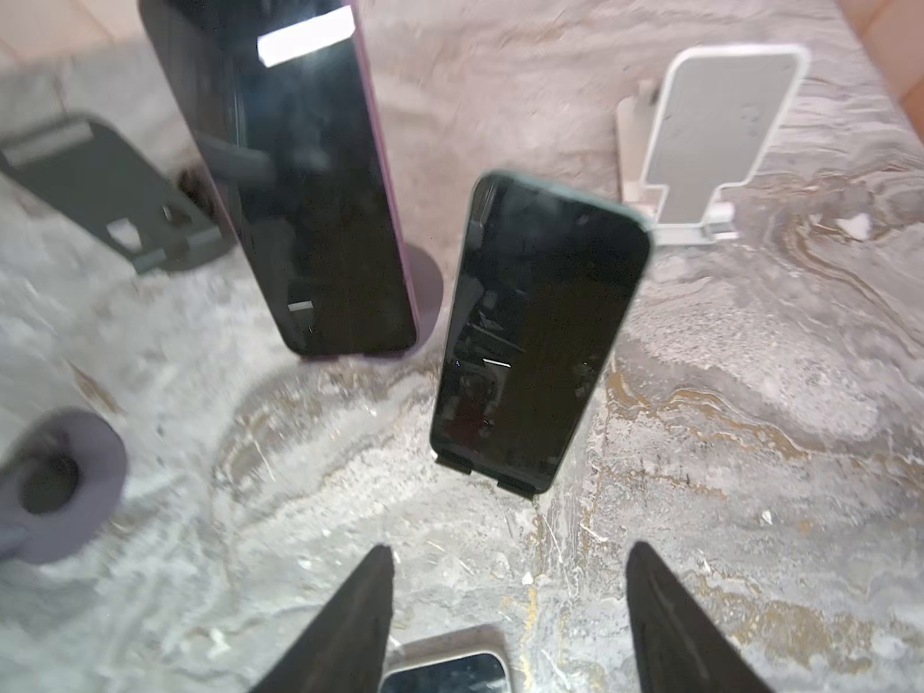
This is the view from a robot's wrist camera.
1. side-to-side offset of the phone stand near [428, 281] from fingertips
Give it in centimeters. Round it.
5cm left.
2. What is the remaining forward travel for the fingers to reach the low stand near [516, 484]? Give it in centimeters. Round it.
8cm.
3. how far ahead of the gripper tips is the phone stand near [428, 281] along its axis
Give it in centimeters. Round it.
19cm.
4. pointing line of jaws within 3cm of the low stand near [516, 484]
No.
